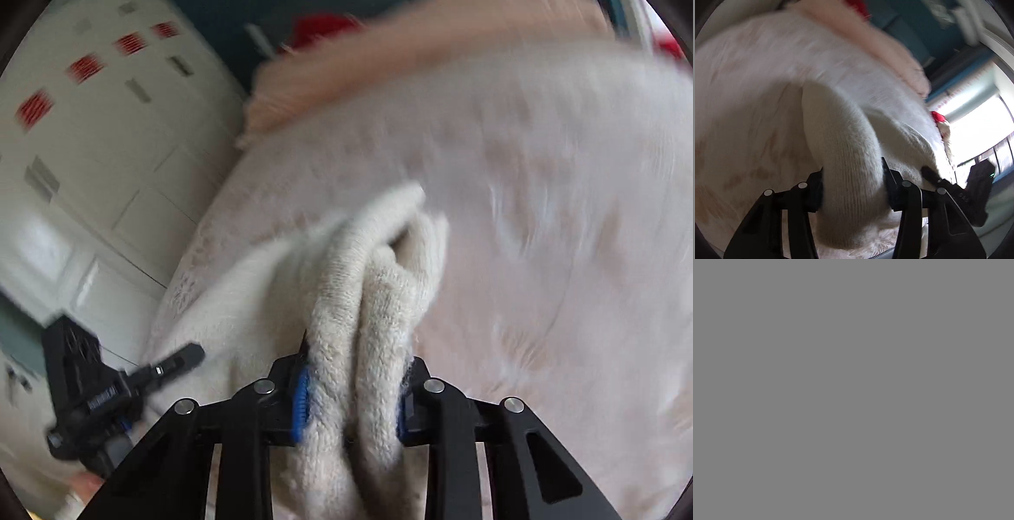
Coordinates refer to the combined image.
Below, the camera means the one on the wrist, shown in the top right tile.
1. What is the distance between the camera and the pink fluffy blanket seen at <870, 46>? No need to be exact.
roughly 726 mm
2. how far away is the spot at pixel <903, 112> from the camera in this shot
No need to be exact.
roughly 571 mm
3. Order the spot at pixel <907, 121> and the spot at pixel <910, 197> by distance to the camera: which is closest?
the spot at pixel <910, 197>
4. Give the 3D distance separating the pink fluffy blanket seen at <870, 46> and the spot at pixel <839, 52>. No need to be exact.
roughly 439 mm
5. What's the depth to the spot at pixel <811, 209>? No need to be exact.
roughly 64 mm
